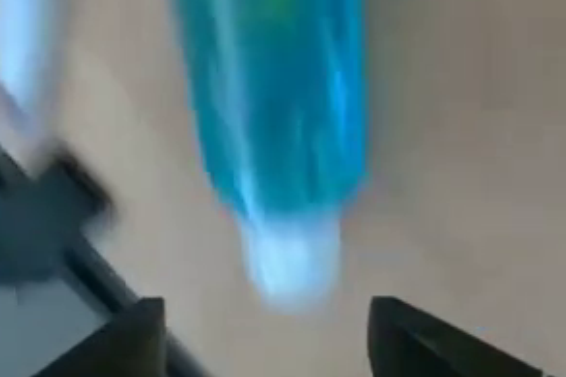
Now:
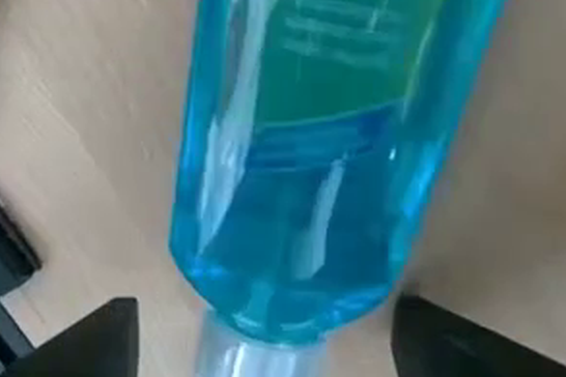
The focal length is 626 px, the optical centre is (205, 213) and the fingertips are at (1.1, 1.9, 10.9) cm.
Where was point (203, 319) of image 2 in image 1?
[238, 220]
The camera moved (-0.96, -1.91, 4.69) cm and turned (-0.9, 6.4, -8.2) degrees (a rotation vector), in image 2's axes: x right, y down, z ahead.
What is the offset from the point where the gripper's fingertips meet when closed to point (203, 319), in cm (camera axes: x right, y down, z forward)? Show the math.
In image 1: (238, 220)
Lens distortion: small
Without the rotation = (238, 220) rotated by (0.9, -6.4, 8.2) degrees = (168, 210)
Shift in y = 210 - 319 = -109 px
Pixels from centre = 210 - 213 = -3 px
Depth = (focal length * move down - pixels from centre * move ahead) / shift = (626 * (-1.91) - (-3) * 4.69) / (-109) = (-1195.66 - (-14.07)) / (-109) = -1181.59 / (-109) = 10.8 cm
Right of the camera = (x - centre x) * depth / focal length = (203 - 205) * 10.8 / 626 = 0.0 cm
Down from the camera = (y - centre y) * depth / focal length = (319 - 213) * 10.8 / 626 = 1.8 cm
Offset = (right, down, depth) - fingertips = (0.0, 1.8, 10.8) - (1.1, 1.9, 10.9) = (-1.1, -0.1, -0.1) cm
Between the fingers? yes
